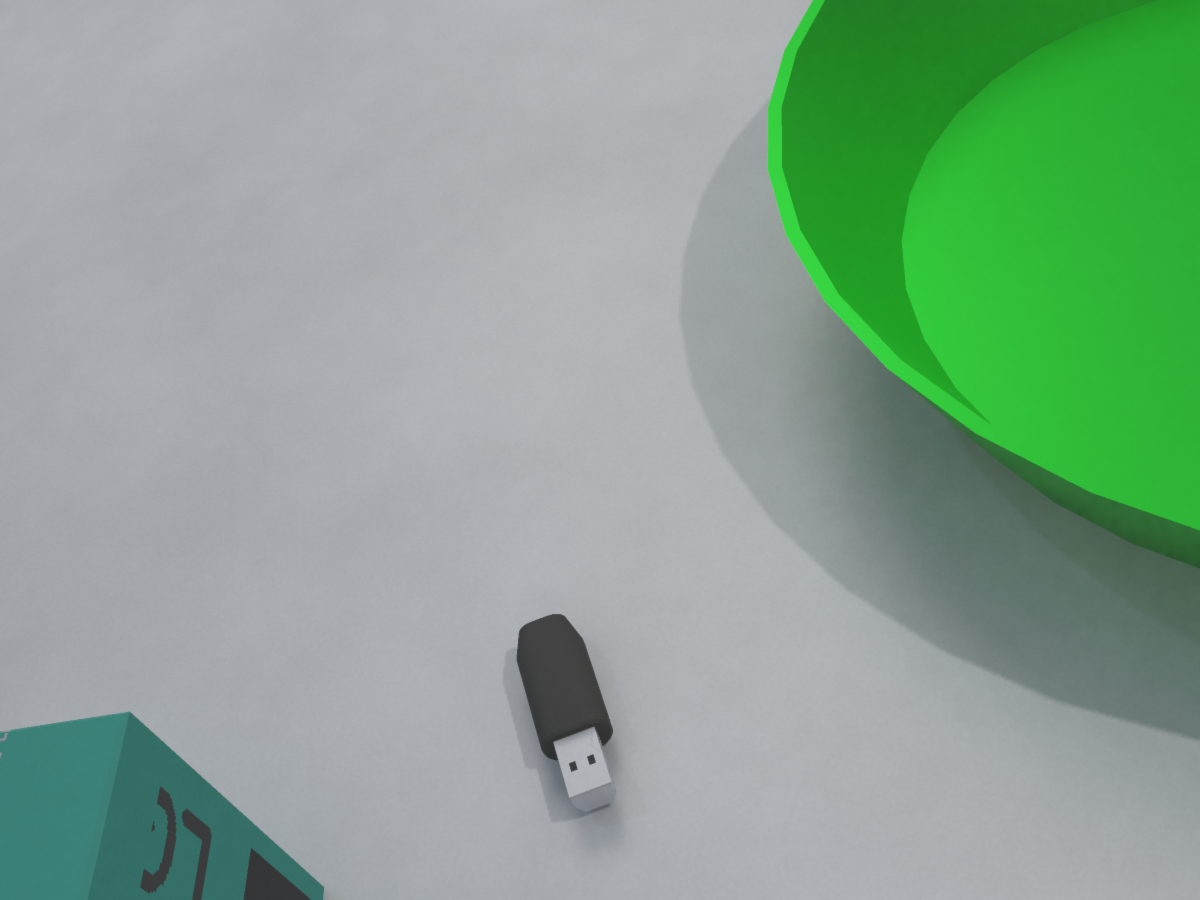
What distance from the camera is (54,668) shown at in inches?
10.95

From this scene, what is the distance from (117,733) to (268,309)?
185 mm

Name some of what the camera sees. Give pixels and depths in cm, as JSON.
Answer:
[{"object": "plug", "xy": [567, 707], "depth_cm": 23.1}]

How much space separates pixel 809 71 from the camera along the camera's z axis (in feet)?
0.936

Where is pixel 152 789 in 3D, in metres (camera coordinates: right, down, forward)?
(-0.064, 0.049, 0.179)

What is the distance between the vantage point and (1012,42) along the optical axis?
1.069ft

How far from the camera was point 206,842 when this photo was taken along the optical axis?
191 mm

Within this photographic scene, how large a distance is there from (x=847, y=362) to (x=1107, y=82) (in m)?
0.108

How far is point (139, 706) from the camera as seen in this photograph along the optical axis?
26.6 centimetres

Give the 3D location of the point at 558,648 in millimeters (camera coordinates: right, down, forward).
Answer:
(-8, 38, 239)

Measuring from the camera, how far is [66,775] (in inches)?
6.73

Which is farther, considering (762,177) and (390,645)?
(762,177)

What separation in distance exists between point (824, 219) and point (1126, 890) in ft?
0.461

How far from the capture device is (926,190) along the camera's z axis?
1.001 ft

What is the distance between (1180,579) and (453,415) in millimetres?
162

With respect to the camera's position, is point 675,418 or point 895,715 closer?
point 895,715

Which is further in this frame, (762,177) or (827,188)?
(762,177)

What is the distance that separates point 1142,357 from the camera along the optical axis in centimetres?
25.9
